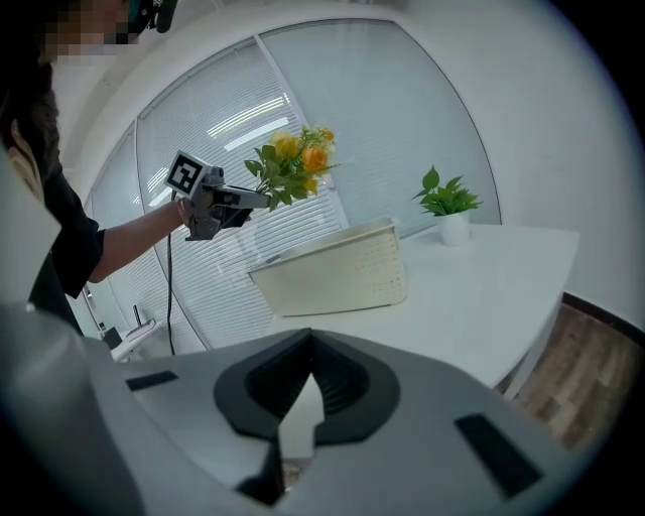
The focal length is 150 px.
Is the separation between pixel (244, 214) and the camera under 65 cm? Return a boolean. true
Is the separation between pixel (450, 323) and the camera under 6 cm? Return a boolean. false
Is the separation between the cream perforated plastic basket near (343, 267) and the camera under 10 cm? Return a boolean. false
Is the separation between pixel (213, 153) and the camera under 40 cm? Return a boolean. false
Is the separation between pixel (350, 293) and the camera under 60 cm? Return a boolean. true
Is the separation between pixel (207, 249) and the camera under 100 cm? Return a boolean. true
